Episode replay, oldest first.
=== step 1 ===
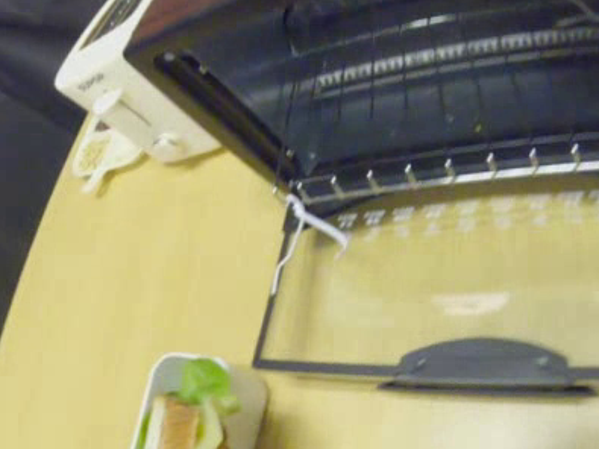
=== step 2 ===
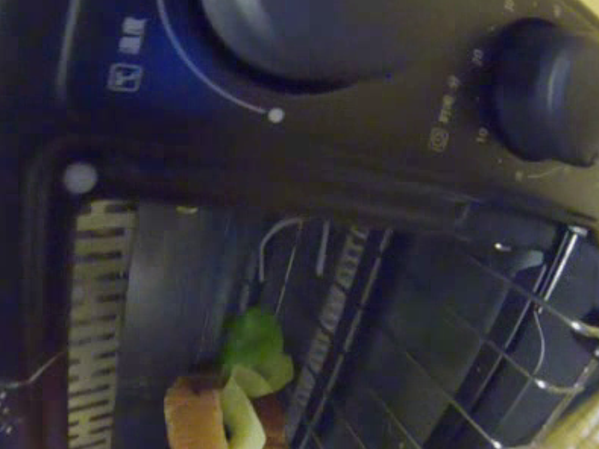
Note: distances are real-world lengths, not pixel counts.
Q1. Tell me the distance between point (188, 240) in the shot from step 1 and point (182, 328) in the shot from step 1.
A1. 88 millimetres

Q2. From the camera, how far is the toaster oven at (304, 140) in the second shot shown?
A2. 91 millimetres

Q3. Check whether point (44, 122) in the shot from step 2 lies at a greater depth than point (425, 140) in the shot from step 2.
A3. no

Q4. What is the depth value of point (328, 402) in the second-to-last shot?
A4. 254 millimetres

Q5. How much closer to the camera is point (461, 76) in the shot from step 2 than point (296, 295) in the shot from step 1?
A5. 210 millimetres

